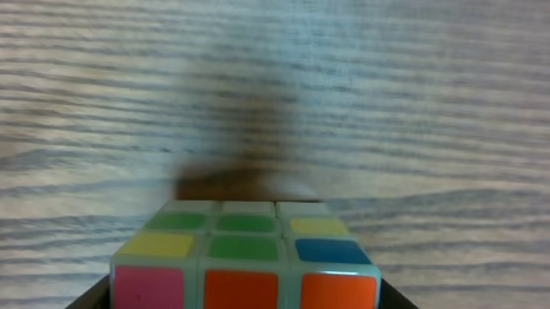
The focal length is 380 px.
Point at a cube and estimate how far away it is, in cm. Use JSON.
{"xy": [244, 258], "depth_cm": 7.9}
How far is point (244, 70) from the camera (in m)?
0.13
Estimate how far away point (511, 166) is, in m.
0.13
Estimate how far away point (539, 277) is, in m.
0.14
